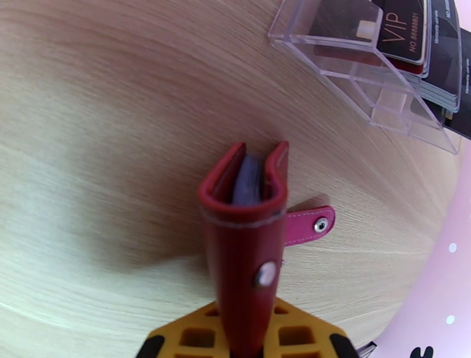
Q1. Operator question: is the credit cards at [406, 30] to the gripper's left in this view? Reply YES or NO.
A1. NO

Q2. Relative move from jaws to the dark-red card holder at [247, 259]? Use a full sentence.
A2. Relative to the jaws and in their own frame, the dark-red card holder at [247, 259] is 0.2 cm left, 5.0 cm up and 2.3 cm back.

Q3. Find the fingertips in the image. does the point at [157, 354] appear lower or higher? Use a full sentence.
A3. The point at [157, 354] is lower in the image.

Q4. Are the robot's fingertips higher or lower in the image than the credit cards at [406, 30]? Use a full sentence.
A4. The robot's fingertips are lower in the image.

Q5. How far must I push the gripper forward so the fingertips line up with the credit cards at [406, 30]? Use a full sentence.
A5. The gripper's remaining advance to be level with the credit cards at [406, 30] is 3.3 cm.

